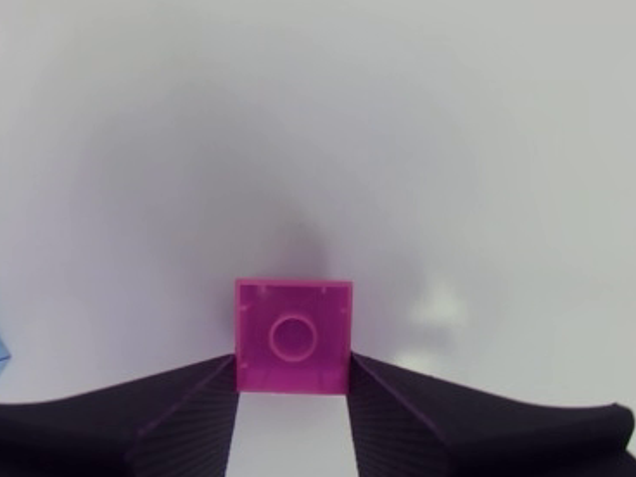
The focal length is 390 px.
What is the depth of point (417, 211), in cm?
12.6
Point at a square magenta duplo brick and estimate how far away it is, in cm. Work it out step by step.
Pixel: (291, 311)
Edge pixels: (291, 393), (294, 280)
Apparent size = √((294 − 291)² + (393 − 280)²) = 113 px
True size ≈ 3.0 cm
Depth = focal length × true size / apparent size = 390 × 3.0 / 113 = 10.4 cm
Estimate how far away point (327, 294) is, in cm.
10.2
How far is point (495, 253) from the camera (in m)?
0.12
